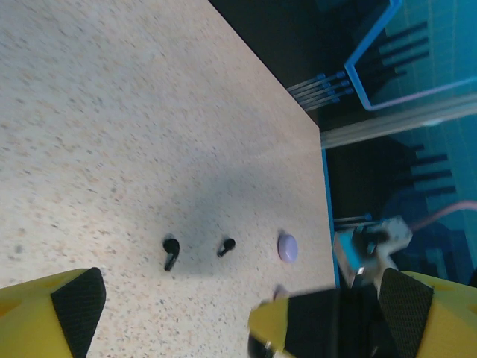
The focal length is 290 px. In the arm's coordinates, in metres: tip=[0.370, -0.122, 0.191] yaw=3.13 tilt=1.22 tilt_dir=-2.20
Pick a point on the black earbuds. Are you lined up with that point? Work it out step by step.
Black earbuds: pixel (171, 253)
Going straight down, the gripper lands at: (7, 289)
Error right in the image: about 0.136 m
Error up in the image: about 0.040 m
Image right, in the arm's axes = (cos(yaw), sin(yaw)) = (cos(3.13), sin(3.13)) = (-1.000, 0.012)
Image up, in the arm's axes = (-sin(yaw), cos(yaw)) = (-0.012, -1.000)
Move = error right * image right + error up * image up = 0.136 * (-1.000, 0.012) + 0.040 * (-0.012, -1.000) = (-0.136, -0.038) m
Target = tip + move = (0.370, -0.122) + (-0.136, -0.038) = (0.234, -0.160) m
Distance to move = sqrt((-0.136)^2 + (-0.038)^2) = 0.141 m
Lined up (within 0.02 m)? 0.141 >= 0.02, so no
